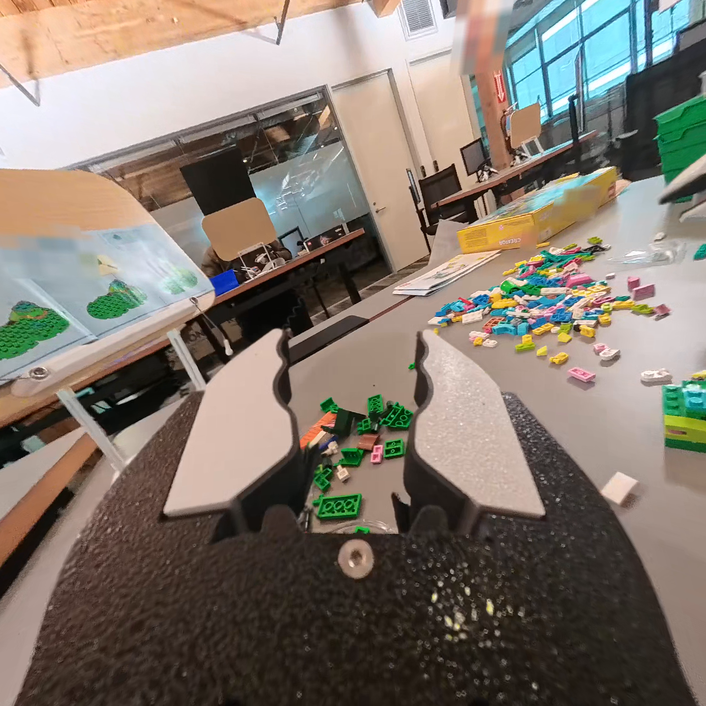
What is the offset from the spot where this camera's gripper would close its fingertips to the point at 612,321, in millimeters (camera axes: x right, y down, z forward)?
(238, -20, 129)

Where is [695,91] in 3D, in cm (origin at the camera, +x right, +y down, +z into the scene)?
(194.1, -148.3, 167.6)

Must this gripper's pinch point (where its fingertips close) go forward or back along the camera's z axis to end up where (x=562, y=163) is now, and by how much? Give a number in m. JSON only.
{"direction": "forward", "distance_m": 2.283}

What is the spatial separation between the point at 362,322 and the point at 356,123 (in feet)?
14.408

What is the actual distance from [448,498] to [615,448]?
0.169m

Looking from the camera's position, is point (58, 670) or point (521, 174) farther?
point (521, 174)

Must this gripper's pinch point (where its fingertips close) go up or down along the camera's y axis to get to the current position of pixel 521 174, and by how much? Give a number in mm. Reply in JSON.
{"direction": "up", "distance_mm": 1403}

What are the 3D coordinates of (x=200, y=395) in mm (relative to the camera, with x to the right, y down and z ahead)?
(-46, 13, 89)

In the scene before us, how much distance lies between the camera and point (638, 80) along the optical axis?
1.750 m

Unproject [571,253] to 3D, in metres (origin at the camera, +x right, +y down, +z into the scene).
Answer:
(0.322, -0.146, 0.436)

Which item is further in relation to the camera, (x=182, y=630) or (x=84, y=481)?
(x=84, y=481)

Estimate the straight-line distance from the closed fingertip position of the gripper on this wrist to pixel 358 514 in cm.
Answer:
13.3

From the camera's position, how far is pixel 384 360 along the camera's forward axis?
0.392m

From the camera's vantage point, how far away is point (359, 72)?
369.1 centimetres

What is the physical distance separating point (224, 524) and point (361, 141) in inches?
188.89

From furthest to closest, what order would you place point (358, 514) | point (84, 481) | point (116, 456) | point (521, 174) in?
1. point (521, 174)
2. point (84, 481)
3. point (116, 456)
4. point (358, 514)

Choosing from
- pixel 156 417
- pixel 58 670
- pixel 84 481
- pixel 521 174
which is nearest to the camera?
pixel 58 670

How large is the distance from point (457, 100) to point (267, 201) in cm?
321.4

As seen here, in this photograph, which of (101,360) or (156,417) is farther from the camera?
(156,417)

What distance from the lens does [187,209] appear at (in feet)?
11.678

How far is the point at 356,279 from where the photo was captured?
4.431 metres

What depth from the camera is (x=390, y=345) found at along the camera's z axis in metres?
0.432

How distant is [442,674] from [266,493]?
0.043 metres

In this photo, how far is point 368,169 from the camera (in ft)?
13.263

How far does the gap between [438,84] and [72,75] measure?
4221 mm

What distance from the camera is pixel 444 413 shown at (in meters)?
0.084

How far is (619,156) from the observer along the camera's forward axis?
73.55 inches
